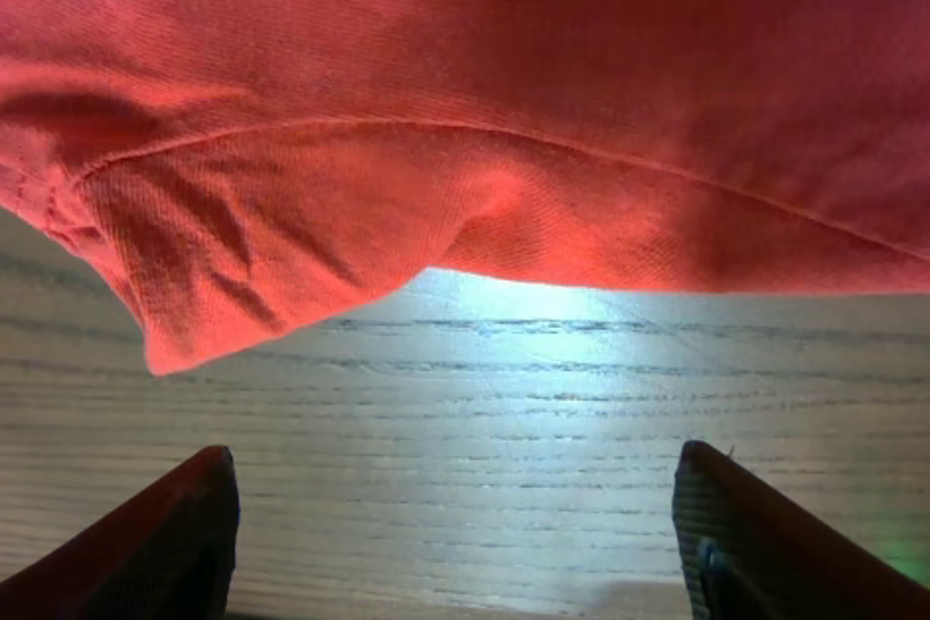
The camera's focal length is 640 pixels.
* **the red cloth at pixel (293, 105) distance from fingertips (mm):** 69
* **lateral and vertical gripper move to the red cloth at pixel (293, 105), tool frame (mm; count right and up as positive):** -27, 50
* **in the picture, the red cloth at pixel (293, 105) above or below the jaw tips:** above
